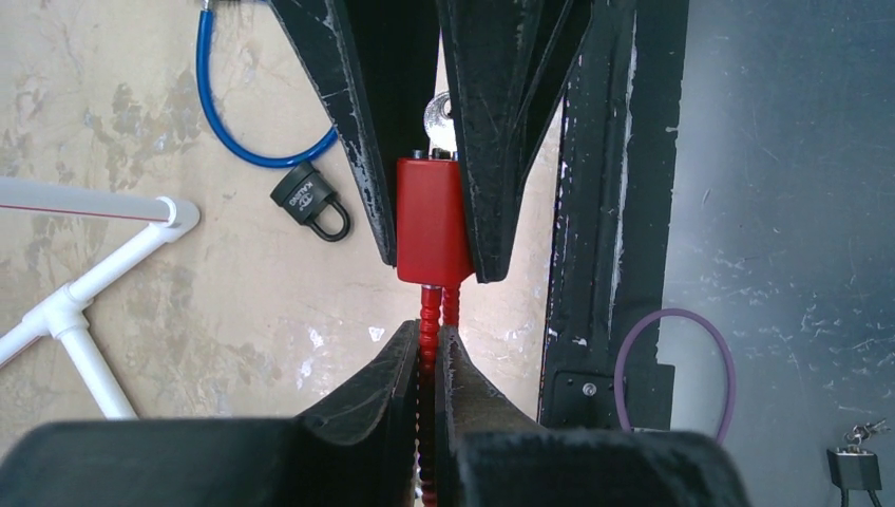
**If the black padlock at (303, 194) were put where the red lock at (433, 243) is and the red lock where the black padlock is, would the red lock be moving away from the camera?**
yes

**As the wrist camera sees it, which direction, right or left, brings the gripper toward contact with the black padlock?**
left

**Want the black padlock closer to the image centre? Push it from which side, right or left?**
left

